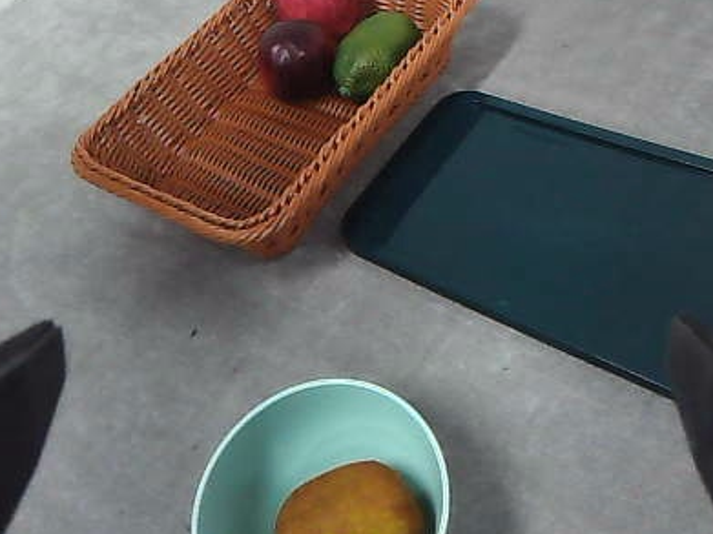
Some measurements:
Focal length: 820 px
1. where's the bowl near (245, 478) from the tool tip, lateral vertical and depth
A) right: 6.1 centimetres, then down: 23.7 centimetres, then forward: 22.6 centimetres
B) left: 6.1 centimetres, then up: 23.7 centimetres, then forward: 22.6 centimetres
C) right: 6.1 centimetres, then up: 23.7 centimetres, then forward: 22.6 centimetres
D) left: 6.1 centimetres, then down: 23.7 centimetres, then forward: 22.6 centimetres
D)
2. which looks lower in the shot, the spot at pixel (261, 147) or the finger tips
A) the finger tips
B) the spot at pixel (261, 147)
A)
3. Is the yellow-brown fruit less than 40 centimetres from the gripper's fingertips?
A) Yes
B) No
A)
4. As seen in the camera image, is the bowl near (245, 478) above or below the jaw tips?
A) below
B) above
A)
